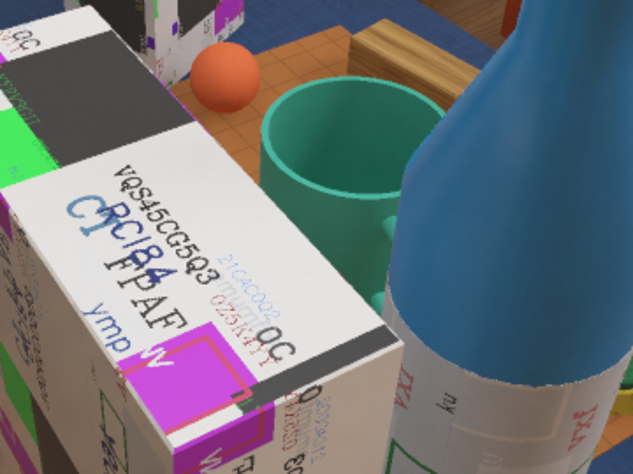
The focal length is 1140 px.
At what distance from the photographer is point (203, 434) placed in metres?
0.235

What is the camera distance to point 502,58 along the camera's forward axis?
0.957 feet

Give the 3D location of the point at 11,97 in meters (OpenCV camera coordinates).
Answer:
(-0.085, -0.039, 0.313)

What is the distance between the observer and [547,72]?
0.916 feet

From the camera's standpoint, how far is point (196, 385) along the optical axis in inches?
9.61

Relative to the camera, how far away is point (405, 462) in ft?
1.203

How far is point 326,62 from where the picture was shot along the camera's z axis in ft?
2.263

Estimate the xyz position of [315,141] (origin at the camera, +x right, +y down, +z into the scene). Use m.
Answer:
(0.000, -0.047, 0.557)

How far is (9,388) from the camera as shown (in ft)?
1.202

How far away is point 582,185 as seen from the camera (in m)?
0.286

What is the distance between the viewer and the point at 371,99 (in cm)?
54.3
